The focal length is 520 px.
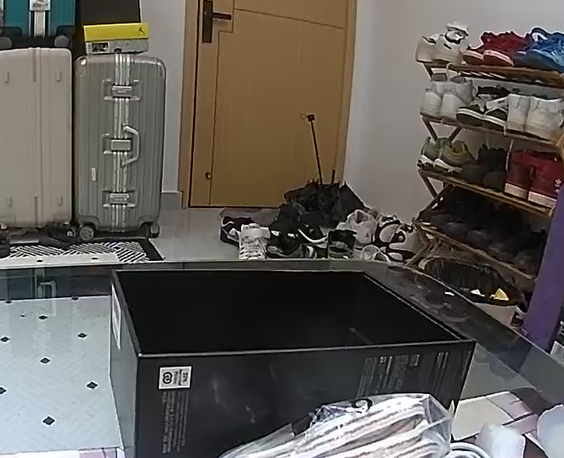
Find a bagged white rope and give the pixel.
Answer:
[321, 448]

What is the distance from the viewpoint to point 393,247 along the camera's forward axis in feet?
7.133

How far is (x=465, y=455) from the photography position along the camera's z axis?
0.212m

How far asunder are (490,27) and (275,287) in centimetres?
205.9

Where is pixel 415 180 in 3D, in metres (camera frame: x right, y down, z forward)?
(0.641, -0.243, 2.418)

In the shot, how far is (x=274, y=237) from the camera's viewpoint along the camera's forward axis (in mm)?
2054

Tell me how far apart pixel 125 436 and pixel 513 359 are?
1.208 feet

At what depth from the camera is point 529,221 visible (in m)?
1.770

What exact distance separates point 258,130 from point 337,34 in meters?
0.711

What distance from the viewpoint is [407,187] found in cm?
246.2

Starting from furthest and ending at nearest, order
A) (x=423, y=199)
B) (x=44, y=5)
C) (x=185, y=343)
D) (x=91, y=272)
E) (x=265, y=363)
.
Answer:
(x=423, y=199) > (x=44, y=5) > (x=91, y=272) > (x=185, y=343) > (x=265, y=363)

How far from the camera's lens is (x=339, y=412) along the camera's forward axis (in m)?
0.185

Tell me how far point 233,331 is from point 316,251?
168.7cm

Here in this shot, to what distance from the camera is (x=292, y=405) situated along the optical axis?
0.721ft

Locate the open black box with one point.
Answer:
(271, 348)

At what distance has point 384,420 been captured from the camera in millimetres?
184

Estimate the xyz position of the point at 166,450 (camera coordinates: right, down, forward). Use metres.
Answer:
(-0.046, 0.093, 0.200)

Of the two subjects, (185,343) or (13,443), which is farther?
(185,343)

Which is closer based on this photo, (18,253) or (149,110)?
(18,253)
